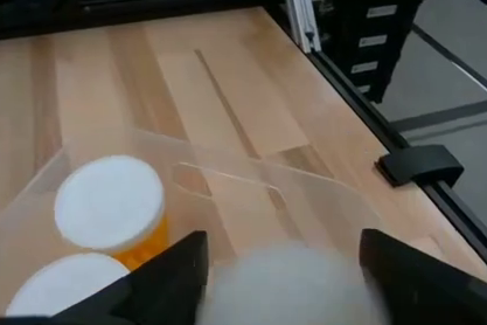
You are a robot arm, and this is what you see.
Quick one: is the white cap at (109,206) under 19 millimetres wide?

No

What's the camera depth reading for the white cap at (109,206)? Use millimeters. Leave out the unit.

151

